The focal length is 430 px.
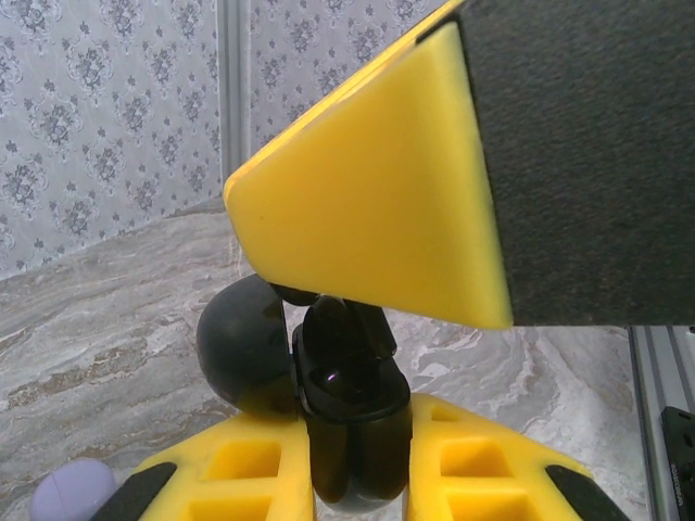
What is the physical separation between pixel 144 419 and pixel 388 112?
15.63 inches

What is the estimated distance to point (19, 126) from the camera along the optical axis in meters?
0.501

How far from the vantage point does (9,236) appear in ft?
1.731

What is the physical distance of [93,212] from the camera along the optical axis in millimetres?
619

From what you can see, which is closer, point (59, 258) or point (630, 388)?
point (630, 388)

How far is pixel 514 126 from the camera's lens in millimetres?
46

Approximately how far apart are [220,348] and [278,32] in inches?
29.96

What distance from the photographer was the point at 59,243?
0.588 m

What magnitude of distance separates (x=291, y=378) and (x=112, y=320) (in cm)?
47.8

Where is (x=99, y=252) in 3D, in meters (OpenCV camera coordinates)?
(-0.355, -0.012, 0.592)

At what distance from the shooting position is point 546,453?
64 millimetres

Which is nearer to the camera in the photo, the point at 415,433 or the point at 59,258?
the point at 415,433

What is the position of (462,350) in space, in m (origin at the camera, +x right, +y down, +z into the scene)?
(0.127, 0.103, 0.496)

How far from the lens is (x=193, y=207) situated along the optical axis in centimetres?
75.6

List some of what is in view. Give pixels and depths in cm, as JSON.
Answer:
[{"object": "glossy black charging case", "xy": [350, 402], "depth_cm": 7.3}]

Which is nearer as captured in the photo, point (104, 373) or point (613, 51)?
point (613, 51)

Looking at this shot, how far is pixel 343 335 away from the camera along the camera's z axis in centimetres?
8.2

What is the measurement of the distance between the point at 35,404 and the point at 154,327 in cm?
12.8
